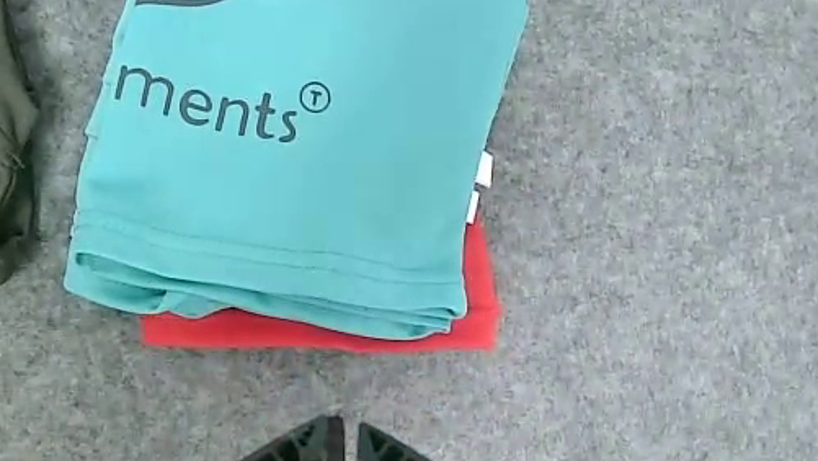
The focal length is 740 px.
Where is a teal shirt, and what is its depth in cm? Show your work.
Pixel: (302, 89)
Opposite edges: (104, 87), (475, 163)
Size in the image = √((475 - 104)² + (163 - 87)²) = 379 px
Actual size ≈ 13.7 cm
Distance from the camera = focal length · actual size / size in the image = 740 · 13.7 / 379 = 26.7 cm
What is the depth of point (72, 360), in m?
0.286
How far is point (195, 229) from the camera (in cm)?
25.9
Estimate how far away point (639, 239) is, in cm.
36.6
